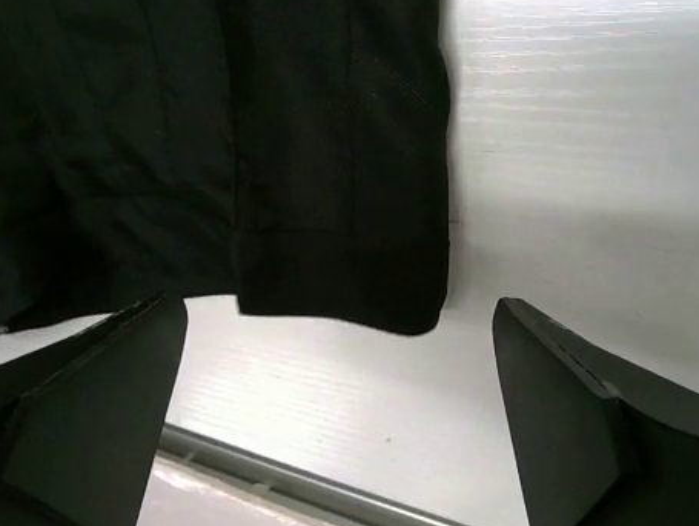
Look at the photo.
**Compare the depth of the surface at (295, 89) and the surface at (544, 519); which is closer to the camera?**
the surface at (544, 519)

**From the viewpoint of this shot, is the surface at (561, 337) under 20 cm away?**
yes

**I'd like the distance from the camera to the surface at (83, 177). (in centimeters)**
26.8 cm

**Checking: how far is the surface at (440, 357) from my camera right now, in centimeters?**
23.8 cm

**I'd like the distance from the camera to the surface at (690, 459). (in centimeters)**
6.4 cm

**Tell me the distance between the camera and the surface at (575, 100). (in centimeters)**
16.8 cm

